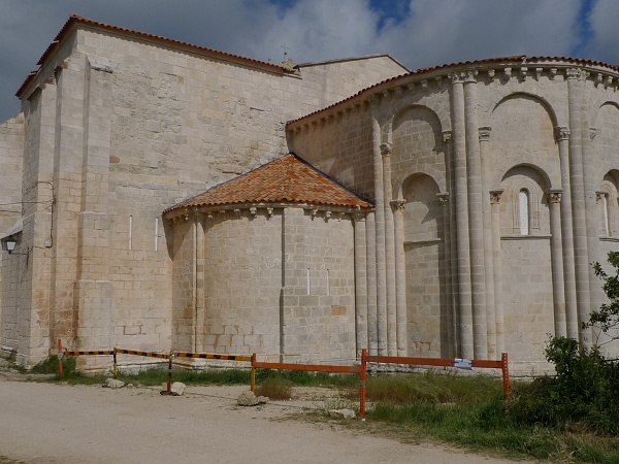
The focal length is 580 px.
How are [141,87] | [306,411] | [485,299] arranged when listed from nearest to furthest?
1. [306,411]
2. [485,299]
3. [141,87]

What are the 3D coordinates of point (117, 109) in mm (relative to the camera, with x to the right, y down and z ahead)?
(-5923, -3766, 17898)

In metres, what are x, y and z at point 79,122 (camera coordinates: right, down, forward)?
(-6.87, -3.29, 17.43)

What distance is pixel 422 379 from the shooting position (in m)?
11.8

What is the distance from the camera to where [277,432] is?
8833 mm

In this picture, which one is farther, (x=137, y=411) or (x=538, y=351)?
(x=538, y=351)

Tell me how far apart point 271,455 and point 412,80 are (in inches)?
473

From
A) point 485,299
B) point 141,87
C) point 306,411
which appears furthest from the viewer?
point 141,87

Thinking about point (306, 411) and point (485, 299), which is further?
point (485, 299)

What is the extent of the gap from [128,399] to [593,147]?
44.3ft

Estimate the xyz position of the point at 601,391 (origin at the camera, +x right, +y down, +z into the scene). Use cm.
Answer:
(405, 221, 791)

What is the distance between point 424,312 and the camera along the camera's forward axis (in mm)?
16168

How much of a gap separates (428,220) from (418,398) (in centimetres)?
667

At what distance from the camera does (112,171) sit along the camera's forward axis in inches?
695

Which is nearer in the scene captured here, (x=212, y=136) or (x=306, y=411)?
(x=306, y=411)

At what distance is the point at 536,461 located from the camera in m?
7.00

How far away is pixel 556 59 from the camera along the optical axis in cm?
1543

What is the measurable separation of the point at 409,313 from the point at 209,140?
877cm

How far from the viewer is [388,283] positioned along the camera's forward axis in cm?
1691

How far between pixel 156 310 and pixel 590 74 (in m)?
14.4

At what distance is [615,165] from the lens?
640 inches

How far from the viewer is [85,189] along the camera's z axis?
55.7 ft

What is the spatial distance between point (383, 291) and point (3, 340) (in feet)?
44.3
